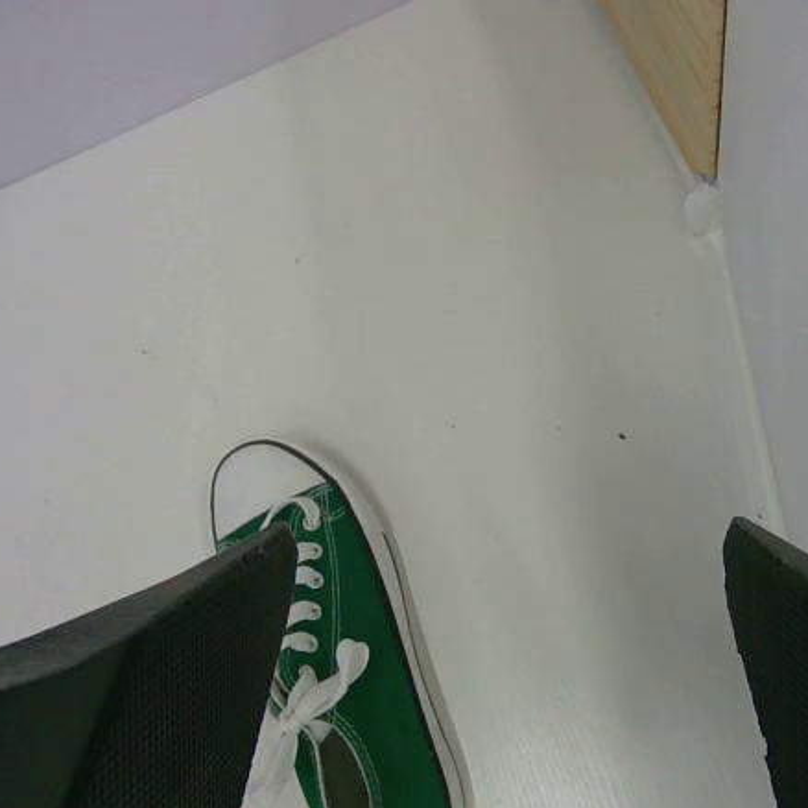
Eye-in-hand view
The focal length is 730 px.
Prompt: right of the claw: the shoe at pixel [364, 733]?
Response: no

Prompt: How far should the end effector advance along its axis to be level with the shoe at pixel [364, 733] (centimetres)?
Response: 3.2 cm

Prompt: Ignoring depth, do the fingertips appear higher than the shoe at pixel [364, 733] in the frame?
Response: yes

